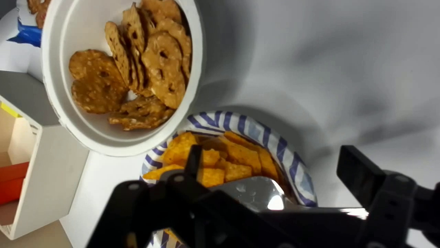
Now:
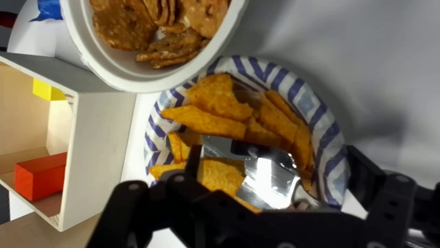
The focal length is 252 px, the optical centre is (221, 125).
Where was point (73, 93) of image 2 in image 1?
[37, 125]
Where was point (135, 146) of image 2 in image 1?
[92, 168]
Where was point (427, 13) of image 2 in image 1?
[318, 114]
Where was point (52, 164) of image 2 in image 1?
[13, 174]
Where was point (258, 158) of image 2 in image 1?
hidden
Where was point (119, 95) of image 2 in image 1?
hidden
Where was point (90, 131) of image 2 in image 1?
[50, 156]
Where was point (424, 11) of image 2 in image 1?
[316, 112]
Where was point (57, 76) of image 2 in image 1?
[25, 104]
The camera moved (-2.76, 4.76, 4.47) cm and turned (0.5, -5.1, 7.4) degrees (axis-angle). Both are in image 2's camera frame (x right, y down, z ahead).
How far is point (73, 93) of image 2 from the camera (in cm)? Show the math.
In image 1: (37, 125)
Lens distortion: small
With the camera's turn undone = (37, 125) rotated by (-0.5, 5.1, -7.4) degrees = (71, 148)
Parallax in y = 148 - 93 = 55 px
Pixels from centre = 148 - 125 = 23 px
Depth = (focal length * move down - pixels from centre * move ahead) / parallax = (252 * 4.76 - 23 * 4.47) / 55 = (1199.52 - 102.81) / 55 = 1096.71 / 55 = 19.9 cm
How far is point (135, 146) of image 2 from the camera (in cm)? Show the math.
In image 1: (92, 168)
Lens distortion: small
With the camera's turn undone = (92, 168) rotated by (-0.5, 5.1, -7.4) degrees = (125, 183)
Parallax in y = 183 - 146 = 37 px
Pixels from centre = 183 - 125 = 58 px
Depth = (focal length * move down - pixels from centre * move ahead) / parallax = (252 * 4.76 - 58 * 4.47) / 37 = (1199.52 - 259.26) / 37 = 940.26 / 37 = 25.4 cm
